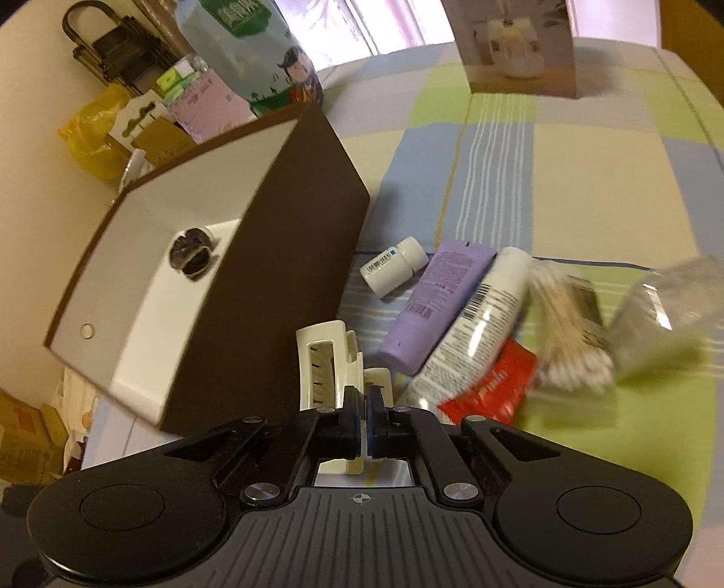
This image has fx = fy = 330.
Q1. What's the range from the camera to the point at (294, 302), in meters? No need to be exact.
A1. 0.21

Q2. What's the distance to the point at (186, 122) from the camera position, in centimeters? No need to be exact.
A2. 91

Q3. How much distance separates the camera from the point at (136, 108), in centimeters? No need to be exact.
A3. 103

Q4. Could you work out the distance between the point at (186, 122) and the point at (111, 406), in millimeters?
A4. 998

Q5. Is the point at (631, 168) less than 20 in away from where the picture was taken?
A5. yes

